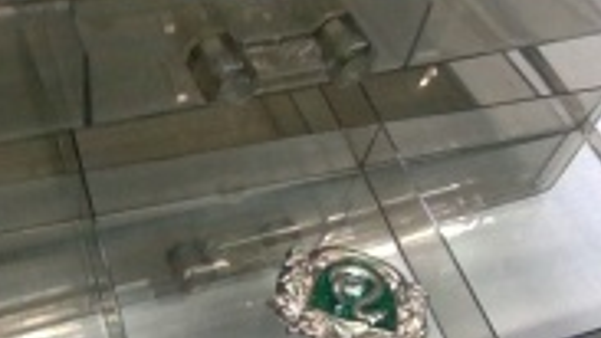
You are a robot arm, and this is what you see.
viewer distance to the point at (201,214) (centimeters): 17
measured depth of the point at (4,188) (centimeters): 15
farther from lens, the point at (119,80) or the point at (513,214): point at (513,214)
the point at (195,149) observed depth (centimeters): 16
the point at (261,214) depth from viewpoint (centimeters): 18
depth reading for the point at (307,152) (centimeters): 18
